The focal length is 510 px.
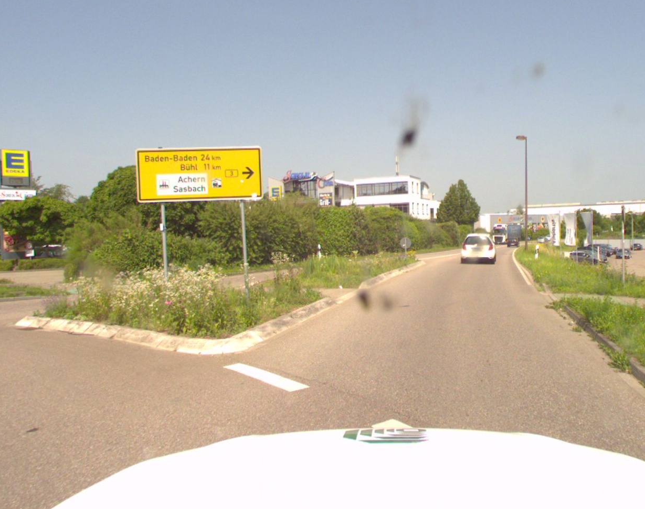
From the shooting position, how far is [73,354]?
25.0 feet

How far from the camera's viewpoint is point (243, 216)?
25.6 meters

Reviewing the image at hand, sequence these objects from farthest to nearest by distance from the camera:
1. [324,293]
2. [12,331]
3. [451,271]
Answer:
[451,271] → [324,293] → [12,331]

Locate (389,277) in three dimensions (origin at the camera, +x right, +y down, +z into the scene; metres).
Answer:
(2.38, 0.77, 17.49)

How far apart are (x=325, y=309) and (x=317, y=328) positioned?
2075 mm

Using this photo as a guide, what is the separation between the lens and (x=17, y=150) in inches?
1522

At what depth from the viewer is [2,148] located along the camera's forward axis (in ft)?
125

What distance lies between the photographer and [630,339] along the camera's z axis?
5.93 metres

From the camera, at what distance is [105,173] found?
27.1 meters

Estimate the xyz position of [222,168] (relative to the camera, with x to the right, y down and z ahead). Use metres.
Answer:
(-2.09, -1.83, 11.18)

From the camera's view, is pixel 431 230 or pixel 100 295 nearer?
pixel 100 295

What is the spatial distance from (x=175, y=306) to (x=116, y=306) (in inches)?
77.2

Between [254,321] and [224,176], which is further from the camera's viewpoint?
[224,176]

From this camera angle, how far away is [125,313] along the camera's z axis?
10.7m

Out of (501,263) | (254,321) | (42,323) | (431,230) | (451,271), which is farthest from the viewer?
(431,230)

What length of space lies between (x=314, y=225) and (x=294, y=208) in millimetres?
2526

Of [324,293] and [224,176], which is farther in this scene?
[324,293]

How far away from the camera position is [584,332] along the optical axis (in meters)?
7.39

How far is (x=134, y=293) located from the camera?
1026 centimetres

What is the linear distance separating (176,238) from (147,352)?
1662cm

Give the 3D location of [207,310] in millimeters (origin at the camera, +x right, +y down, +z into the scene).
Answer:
(-1859, 910, 8793)

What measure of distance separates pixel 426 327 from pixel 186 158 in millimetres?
6256

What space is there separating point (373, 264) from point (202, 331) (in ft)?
36.4
